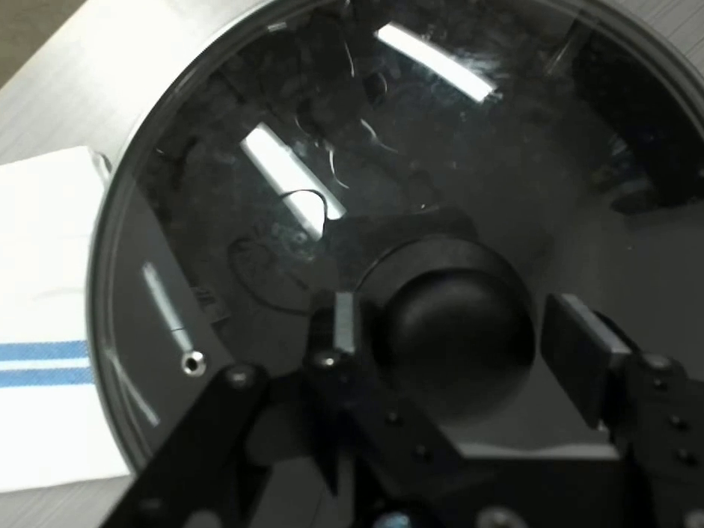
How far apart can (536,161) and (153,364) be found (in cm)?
16.5

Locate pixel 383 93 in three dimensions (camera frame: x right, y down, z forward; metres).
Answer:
(0.012, -0.063, 0.203)

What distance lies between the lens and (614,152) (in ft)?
0.672

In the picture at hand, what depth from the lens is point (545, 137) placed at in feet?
0.670

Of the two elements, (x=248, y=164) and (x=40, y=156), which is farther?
(x=40, y=156)

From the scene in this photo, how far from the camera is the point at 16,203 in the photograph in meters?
0.299

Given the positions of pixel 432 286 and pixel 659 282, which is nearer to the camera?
pixel 432 286

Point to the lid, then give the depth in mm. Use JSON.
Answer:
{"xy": [506, 166], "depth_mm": 205}

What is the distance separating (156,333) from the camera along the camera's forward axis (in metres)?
0.211

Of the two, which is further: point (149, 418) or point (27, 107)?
point (27, 107)

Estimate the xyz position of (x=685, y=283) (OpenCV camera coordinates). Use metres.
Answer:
(0.126, 0.007, 0.207)

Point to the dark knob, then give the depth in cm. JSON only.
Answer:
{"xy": [458, 345], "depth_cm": 14.9}

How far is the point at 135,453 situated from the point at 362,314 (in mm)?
118

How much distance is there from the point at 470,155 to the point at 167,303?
0.127 metres

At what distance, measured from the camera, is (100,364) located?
212 mm

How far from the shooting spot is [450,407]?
151 millimetres

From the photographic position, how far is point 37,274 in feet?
0.995

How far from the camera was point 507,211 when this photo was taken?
0.206 meters

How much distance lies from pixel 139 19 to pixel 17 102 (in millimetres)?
81
